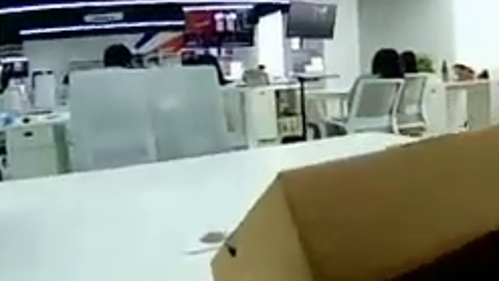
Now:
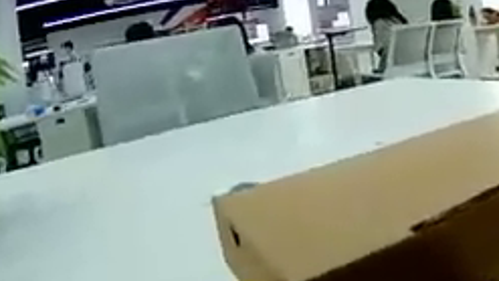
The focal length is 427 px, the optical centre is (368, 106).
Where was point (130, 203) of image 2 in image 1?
[100, 234]
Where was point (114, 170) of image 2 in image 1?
[84, 198]
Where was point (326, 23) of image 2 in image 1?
[299, 66]
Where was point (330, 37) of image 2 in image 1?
[302, 81]
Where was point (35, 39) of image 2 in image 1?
[11, 44]
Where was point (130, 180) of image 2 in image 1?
[99, 211]
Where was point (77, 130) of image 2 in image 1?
[44, 145]
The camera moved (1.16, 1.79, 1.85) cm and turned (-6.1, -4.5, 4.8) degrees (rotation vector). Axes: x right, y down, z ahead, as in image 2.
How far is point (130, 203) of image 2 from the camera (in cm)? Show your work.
In image 1: (100, 234)
Lens distortion: too large to triangulate
Estimated depth: about 50.9 cm
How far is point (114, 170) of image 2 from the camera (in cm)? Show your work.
In image 1: (84, 198)
Lens distortion: too large to triangulate
Estimated depth: about 68.8 cm
